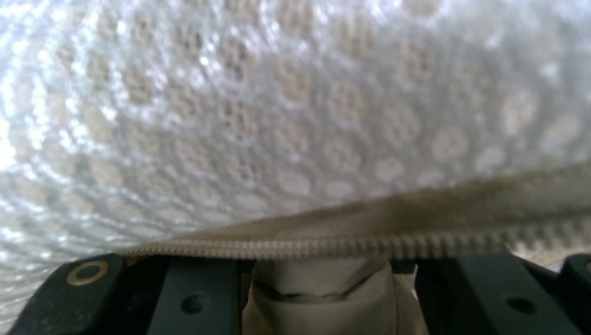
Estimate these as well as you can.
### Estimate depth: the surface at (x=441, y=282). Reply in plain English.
Around 6.5 centimeters.

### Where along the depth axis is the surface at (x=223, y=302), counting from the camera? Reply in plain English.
Looks like 5.4 centimeters.

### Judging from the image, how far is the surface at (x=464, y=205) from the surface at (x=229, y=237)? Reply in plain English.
About 4.5 centimeters apart.

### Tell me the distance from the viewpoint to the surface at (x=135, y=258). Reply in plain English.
6.6 centimeters from the camera.

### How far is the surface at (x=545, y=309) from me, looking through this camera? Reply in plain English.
5.1 centimeters from the camera.

